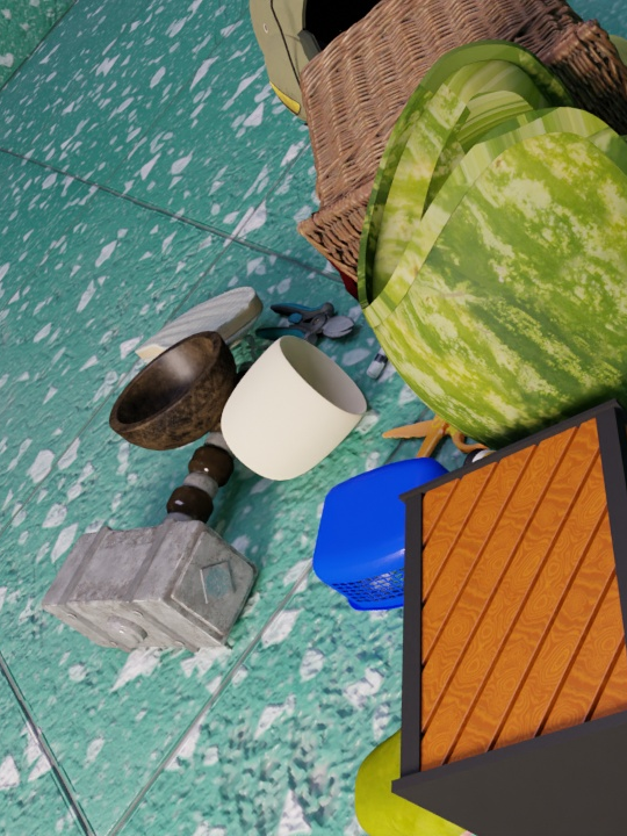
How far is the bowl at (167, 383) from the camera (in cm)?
92.7
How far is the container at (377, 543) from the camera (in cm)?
76.3
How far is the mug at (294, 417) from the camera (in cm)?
90.2
